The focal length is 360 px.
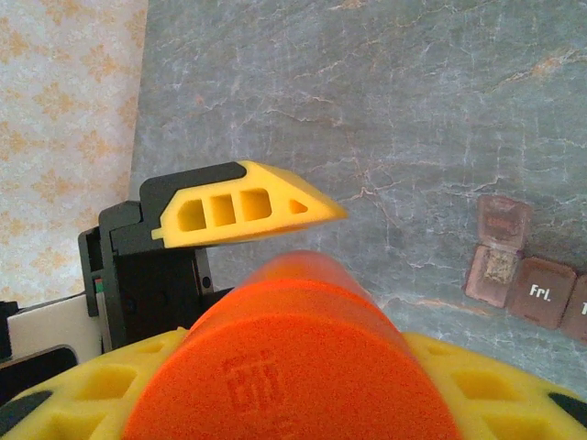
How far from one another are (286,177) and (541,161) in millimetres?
190

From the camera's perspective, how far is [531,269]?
8.47 inches

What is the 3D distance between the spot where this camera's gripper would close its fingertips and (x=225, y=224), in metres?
0.056

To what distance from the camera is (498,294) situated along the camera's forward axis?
0.229 m

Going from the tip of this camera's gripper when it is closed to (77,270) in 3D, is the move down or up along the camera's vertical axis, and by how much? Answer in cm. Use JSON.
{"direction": "down", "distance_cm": 7.0}

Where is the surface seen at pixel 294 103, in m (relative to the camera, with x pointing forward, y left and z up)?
(0.359, 0.002, 0.114)

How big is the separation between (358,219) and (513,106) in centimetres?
14.4

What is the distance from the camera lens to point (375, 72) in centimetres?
29.8

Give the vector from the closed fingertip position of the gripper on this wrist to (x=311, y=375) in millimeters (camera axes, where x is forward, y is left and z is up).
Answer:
(-42, -2, 12)

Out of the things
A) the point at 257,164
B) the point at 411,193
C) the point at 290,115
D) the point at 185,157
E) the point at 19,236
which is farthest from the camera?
the point at 19,236

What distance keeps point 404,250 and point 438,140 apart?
91 mm

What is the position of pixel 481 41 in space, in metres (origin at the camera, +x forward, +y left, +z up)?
(0.244, -0.127, 0.121)

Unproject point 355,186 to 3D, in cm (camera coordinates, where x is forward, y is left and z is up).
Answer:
(32.0, -5.2, 2.7)

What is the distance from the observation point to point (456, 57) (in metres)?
0.256

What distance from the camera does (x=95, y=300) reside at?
144 mm

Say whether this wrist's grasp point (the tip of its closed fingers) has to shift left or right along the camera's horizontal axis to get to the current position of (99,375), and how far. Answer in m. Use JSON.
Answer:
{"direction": "left", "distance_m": 0.037}

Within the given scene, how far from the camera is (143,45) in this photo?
1.817 ft

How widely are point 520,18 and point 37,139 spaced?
65.4 cm

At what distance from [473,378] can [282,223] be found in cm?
7.1

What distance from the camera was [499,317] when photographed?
250mm

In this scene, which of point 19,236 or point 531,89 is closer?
point 531,89

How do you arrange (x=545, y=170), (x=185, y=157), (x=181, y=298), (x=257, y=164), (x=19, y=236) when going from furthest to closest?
(x=19, y=236) > (x=185, y=157) > (x=545, y=170) > (x=181, y=298) > (x=257, y=164)

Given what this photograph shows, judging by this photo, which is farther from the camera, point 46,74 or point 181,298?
point 46,74

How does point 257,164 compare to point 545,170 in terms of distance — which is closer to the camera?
point 257,164

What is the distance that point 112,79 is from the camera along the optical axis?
2.009 feet

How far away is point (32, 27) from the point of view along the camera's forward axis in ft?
1.686

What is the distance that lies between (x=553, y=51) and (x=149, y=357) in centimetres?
27.1
